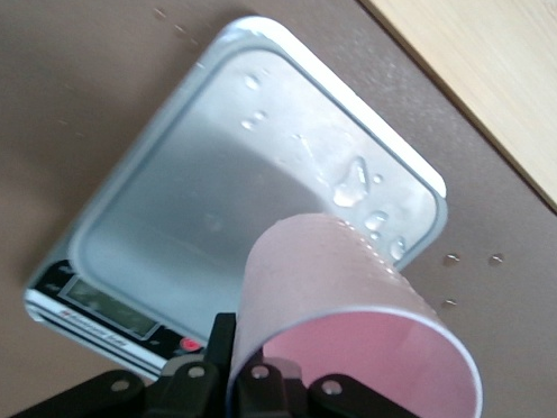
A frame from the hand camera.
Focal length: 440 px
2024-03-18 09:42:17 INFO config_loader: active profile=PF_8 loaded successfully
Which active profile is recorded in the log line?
The active profile recorded in the log line is PF_8.
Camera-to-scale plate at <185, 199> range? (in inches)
Around 7.8 in.
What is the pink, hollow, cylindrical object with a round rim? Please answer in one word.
Cup
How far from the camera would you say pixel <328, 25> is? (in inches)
Around 8.2 in.
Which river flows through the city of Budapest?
The Danube flows through the city of Budapest.
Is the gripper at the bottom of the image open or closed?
Mostly closed, gripping an object
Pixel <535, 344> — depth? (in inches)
Around 12.8 in.
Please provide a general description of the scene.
A black gripper at the bottom of the image holds a pink, cylindrical object in front of a digital scale. Water droplets lie on the scale and on the brownish-grey surface beneath it. Part of a light wooden surface is visible in the upper right corner.
